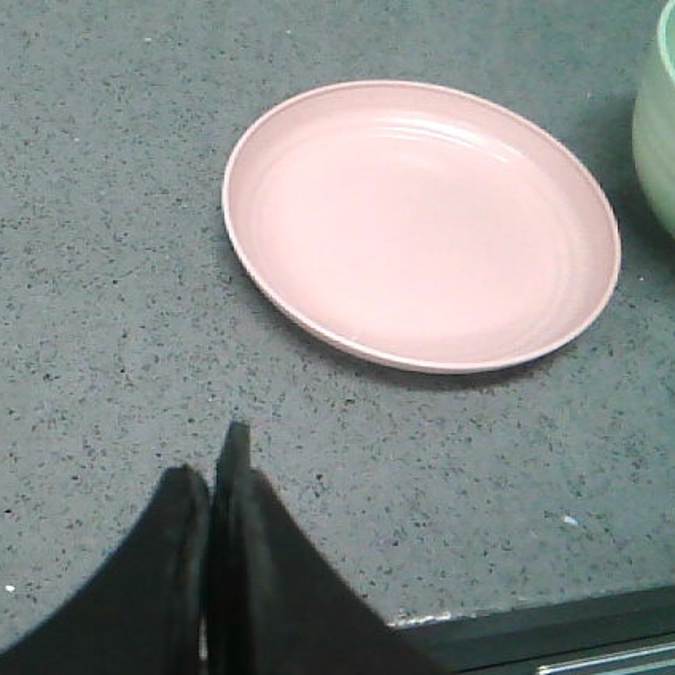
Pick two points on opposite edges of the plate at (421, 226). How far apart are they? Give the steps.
Physical span ≈ 19.3 cm
Opposite edges: (225, 178), (616, 276)
Span in the image = √((616 − 225)² + (276 − 178)²) = 403 px
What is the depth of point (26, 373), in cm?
35.3
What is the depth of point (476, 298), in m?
0.39
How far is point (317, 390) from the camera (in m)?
0.35
